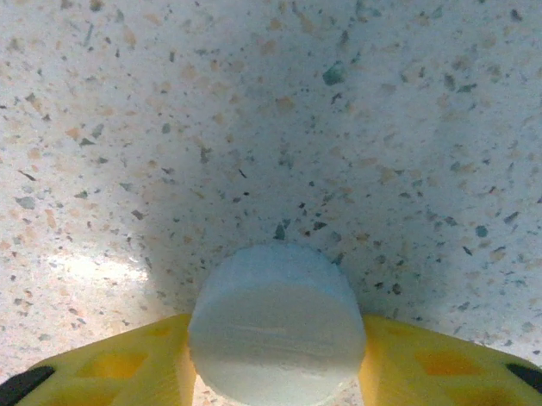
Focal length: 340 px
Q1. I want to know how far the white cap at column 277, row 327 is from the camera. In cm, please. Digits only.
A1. 7.4

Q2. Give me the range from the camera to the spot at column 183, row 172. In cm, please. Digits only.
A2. 7.7

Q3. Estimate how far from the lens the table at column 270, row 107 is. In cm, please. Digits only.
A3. 7.1

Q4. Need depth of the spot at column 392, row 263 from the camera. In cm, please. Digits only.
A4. 8.4

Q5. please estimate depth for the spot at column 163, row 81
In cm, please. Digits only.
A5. 7.0

